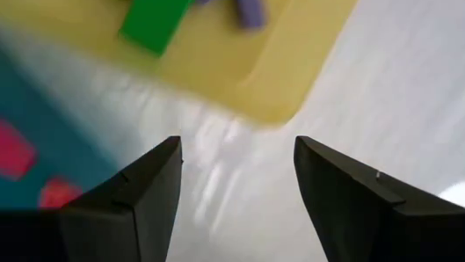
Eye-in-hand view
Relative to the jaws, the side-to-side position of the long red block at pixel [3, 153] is 13.7 cm left.
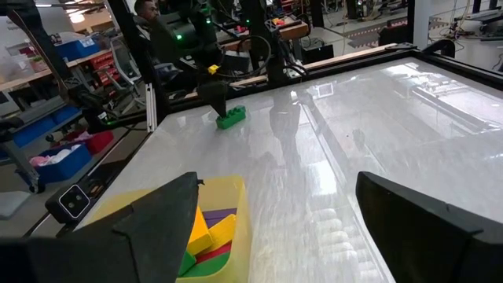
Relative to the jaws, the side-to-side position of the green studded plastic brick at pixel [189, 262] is 6.7 cm left.
